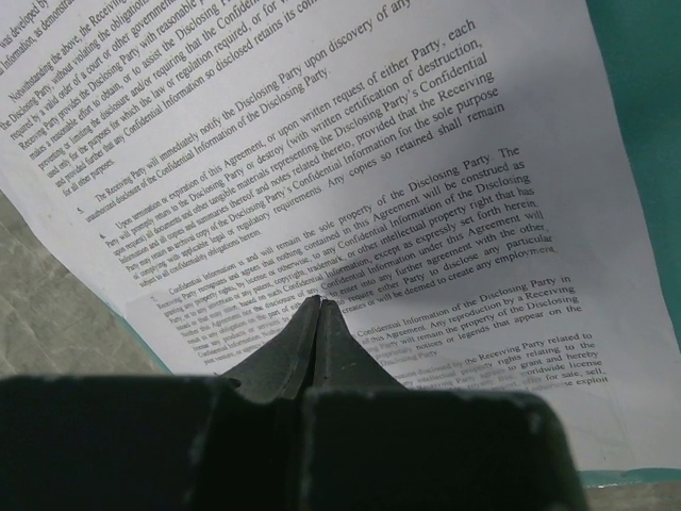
I'm checking: the spot at pixel (89, 209) further than 10 centimeters from the camera? (yes/no)

yes

Which one is less deep in the scene, the spot at pixel (161, 259) or the spot at pixel (256, 147)?

Looking at the spot at pixel (161, 259) and the spot at pixel (256, 147), what sits nearer the lens is the spot at pixel (256, 147).

Please estimate how far the spot at pixel (137, 43) lies from the spot at pixel (600, 208).

As the crow flies, the spot at pixel (137, 43) to the spot at pixel (600, 208) is 14.7 centimeters.

the spot at pixel (264, 366) or the spot at pixel (137, 43) nearer to camera

Between the spot at pixel (264, 366) and the spot at pixel (137, 43), the one more in the foreground is the spot at pixel (264, 366).

Find the distance between the spot at pixel (161, 259) and the spot at pixel (89, 209).

The distance separating the spot at pixel (161, 259) and the spot at pixel (89, 209) is roughly 3.4 centimeters.

Need depth of the spot at pixel (600, 208) from the camera.

Measured from the camera, the spot at pixel (600, 208) is 11.8 centimeters away.

Determine whether the spot at pixel (170, 58) is located at a distance greater than 9.5 centimeters from the camera. (yes/no)

yes

